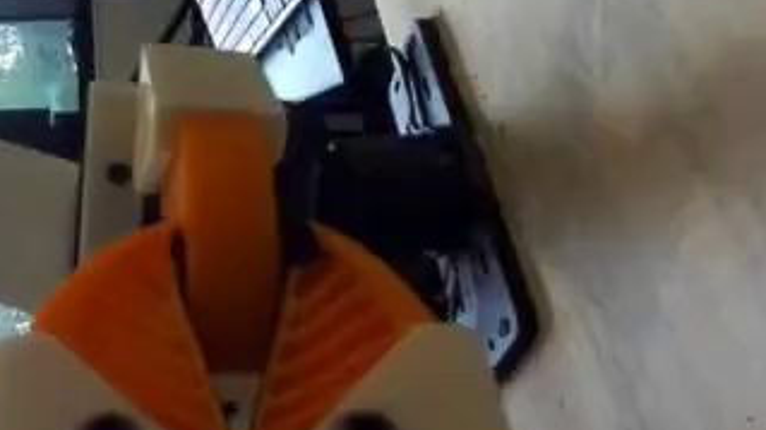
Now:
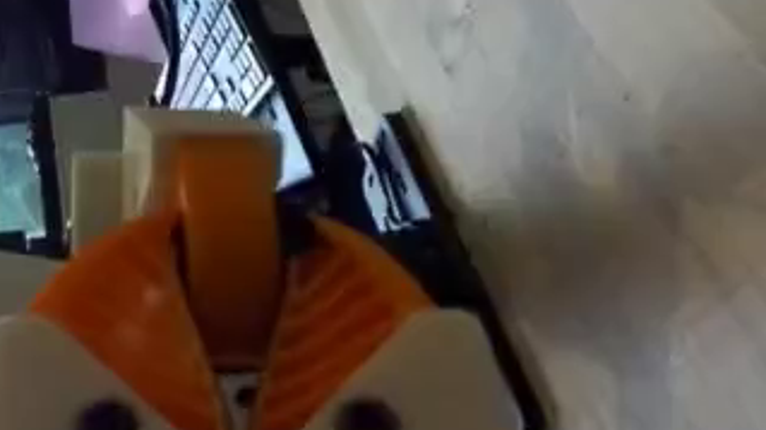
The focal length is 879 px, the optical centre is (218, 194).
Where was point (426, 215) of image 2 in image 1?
[446, 120]
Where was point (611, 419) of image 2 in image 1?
[598, 322]
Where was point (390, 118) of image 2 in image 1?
[421, 24]
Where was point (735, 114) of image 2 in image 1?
[753, 23]
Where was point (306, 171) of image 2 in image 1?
[335, 80]
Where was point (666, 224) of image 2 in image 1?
[673, 133]
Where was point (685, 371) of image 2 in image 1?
[673, 276]
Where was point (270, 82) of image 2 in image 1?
out of view
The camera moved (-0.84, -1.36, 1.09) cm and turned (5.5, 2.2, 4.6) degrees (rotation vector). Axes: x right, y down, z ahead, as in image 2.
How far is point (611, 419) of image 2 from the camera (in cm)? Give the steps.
In image 1: (598, 322)
Lens distortion: small
With the camera's turn undone = (598, 322) rotated by (-5.5, -2.2, -4.6) degrees = (577, 377)
Disparity in y = 377 - 419 = -42 px
Pixels from centre = 377 - 194 = 183 px
Depth = (focal length · move down - pixels from centre · move ahead) / disparity = (879 · (-1.36) - 183 · 1.09) / (-42) = (-1195.44 - 199.47) / (-42) = -1394.91 / (-42) = 33.2 cm
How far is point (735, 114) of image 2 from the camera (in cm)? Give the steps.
In image 1: (753, 23)
Lens distortion: small
With the camera's turn undone = (753, 23) rotated by (-5.5, -2.2, -4.6) degrees = (688, 73)
Disparity in x = 688 - 735 = -47 px
Pixels from centre = 688 - 218 = 470 px
Depth = (focal length · move right - pixels from centre · move ahead) / disparity = (879 · (-0.84) - 470 · 1.09) / (-47) = (-738.36 - 512.3) / (-47) = -1250.66 / (-47) = 26.6 cm
